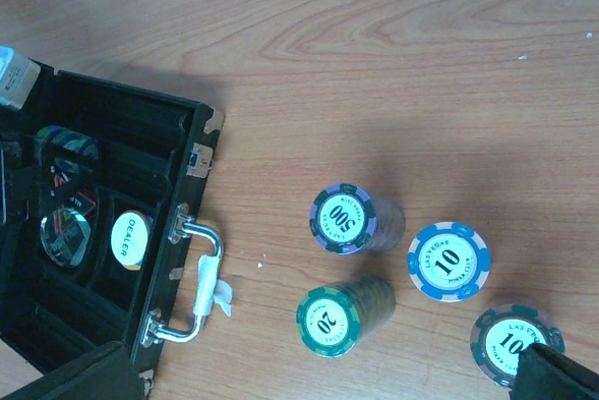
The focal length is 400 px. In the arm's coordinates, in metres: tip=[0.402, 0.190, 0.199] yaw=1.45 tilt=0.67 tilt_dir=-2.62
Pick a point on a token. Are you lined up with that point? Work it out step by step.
Token: pixel (448, 255)
Where the gripper would land if lowered straight down: (426, 305)
Error right in the picture ≈ 0.011 m
Error up in the picture ≈ 0.026 m
Picture right, in the arm's axes = (cos(yaw), sin(yaw)) = (cos(1.45), sin(1.45)) = (0.121, 0.993)
Picture up, in the arm's axes = (-sin(yaw), cos(yaw)) = (-0.993, 0.121)
Move = error right × picture right + error up × picture up = 0.011 × (0.121, 0.993) + 0.026 × (-0.993, 0.121) = (-0.024, 0.014) m
Target = tip + move = (0.402, 0.190) + (-0.024, 0.014) = (0.378, 0.204) m
Distance to move = √((-0.024)² + 0.014²) = 0.028 m
Lined up (within 0.02 m)? 0.028 ≥ 0.02, so no
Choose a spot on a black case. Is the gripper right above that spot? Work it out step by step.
Black case: pixel (56, 313)
Where the gripper would land if lowered straight down: (426, 305)
Error right in the picture ≈ -0.382 m
Error up in the picture ≈ -0.039 m
Picture right, in the arm's axes = (cos(yaw), sin(yaw)) = (cos(1.45), sin(1.45)) = (0.121, 0.993)
Picture up, in the arm's axes = (-sin(yaw), cos(yaw)) = (-0.993, 0.121)
Move = error right × picture right + error up × picture up = -0.382 × (0.121, 0.993) + (-0.039) × (-0.993, 0.121) = (-0.007, -0.384) m
Target = tip + move = (0.402, 0.190) + (-0.007, -0.384) = (0.395, -0.194) m
Distance to move = √((-0.007)² + (-0.384)²) = 0.384 m
Lined up (within 0.02 m)? 0.384 ≥ 0.02, so no
